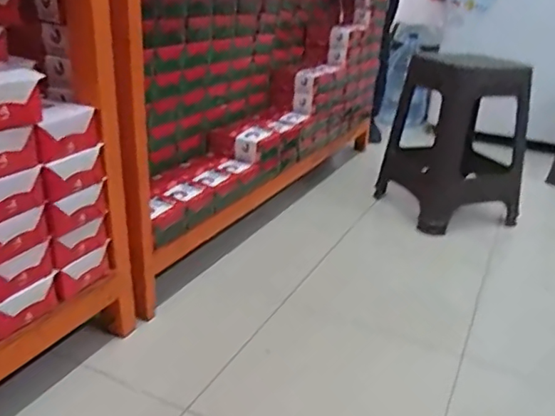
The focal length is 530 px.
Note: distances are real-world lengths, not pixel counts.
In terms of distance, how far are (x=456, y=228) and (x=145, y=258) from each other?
1023mm

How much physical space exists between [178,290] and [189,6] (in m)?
0.717

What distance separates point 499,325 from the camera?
1233 millimetres

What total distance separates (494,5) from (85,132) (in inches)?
83.89

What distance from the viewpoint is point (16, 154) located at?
764 millimetres

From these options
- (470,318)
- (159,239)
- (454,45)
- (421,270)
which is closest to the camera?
(159,239)

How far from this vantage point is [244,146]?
4.779 feet

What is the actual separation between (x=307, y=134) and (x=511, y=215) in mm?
709

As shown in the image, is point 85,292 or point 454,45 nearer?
point 85,292

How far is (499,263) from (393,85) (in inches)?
58.09

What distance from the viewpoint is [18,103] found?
0.742m

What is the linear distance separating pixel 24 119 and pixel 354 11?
1615 millimetres

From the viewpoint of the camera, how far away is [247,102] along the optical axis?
1677 millimetres

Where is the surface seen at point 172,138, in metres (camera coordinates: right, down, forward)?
(-0.269, -0.177, 1.362)

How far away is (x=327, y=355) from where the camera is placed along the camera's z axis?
1.105m

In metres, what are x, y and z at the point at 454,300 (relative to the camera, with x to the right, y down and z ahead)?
(0.433, 0.228, 1.309)

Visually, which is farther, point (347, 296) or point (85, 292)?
point (347, 296)

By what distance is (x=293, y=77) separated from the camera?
1.864 m

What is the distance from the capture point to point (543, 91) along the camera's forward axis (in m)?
2.519

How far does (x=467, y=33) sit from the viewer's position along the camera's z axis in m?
2.498

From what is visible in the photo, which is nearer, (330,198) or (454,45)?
(330,198)

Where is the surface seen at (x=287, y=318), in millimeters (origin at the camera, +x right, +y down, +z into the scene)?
(22, 246, 1184)

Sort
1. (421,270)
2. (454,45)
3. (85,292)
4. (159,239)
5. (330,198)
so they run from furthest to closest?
(454,45) > (330,198) > (421,270) > (159,239) > (85,292)
